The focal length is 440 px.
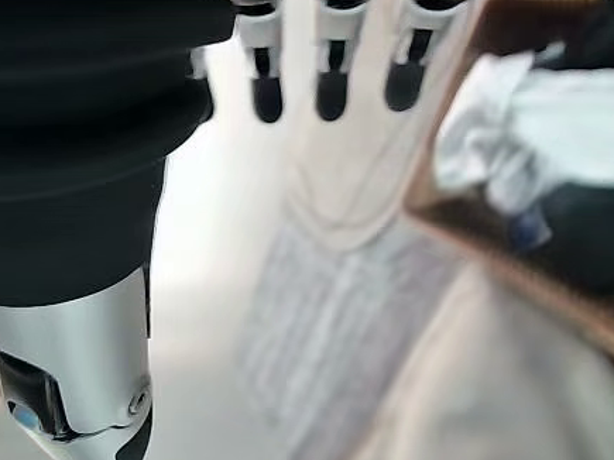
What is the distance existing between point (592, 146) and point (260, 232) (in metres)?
0.930

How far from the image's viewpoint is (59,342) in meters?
0.064

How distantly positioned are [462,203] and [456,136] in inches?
4.78

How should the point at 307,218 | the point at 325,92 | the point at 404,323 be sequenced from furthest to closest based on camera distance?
the point at 307,218
the point at 404,323
the point at 325,92

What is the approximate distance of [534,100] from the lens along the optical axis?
0.432 metres

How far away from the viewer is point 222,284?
55.98 inches

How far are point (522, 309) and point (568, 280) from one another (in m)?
0.065

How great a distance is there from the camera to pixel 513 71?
45.1 centimetres

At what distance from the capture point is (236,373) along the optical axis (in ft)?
4.335

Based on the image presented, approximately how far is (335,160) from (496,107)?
57.7 cm

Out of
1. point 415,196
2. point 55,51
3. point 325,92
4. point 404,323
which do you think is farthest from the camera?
point 404,323

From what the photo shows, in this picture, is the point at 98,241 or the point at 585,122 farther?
the point at 585,122

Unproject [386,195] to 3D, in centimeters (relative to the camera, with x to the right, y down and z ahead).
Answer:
(15.6, -7.1, 89.8)

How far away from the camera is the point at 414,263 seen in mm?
838

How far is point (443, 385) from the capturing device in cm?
43.9

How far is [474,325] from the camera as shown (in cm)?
46.2

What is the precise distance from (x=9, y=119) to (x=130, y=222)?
0.073 ft

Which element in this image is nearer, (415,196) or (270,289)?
(415,196)

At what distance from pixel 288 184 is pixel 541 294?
31.24 inches

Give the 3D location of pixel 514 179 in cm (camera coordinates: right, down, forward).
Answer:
(20.8, -5.1, 46.9)

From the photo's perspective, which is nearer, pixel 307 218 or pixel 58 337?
pixel 58 337

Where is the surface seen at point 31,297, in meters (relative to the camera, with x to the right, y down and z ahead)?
(-0.038, 0.009, 0.058)

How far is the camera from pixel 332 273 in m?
1.011
